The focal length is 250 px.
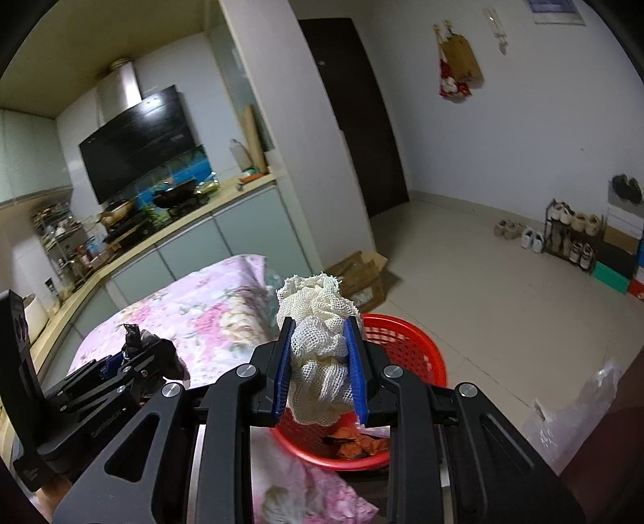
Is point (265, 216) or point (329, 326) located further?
point (265, 216)

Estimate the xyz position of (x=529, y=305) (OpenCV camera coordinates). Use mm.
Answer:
(1016, 198, 871)

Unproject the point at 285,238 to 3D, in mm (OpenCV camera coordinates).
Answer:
(-202, -154, 1413)

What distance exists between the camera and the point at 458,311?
1.051m

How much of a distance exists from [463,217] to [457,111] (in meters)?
0.858

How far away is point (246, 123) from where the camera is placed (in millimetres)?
1166

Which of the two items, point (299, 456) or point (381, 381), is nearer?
point (381, 381)

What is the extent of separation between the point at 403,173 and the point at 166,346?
254.4 centimetres

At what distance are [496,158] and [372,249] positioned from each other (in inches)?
46.48

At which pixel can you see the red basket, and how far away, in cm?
(407, 347), 29.1 cm

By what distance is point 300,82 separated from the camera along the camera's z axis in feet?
2.894

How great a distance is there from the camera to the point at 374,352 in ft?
0.300

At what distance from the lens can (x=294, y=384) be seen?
0.318ft

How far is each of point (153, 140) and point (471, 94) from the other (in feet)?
7.218

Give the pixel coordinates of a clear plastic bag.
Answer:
[576,407]

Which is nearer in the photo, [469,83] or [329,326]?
[329,326]

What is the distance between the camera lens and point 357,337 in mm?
100

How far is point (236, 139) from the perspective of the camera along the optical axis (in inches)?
61.90

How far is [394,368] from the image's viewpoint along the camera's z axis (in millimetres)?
78
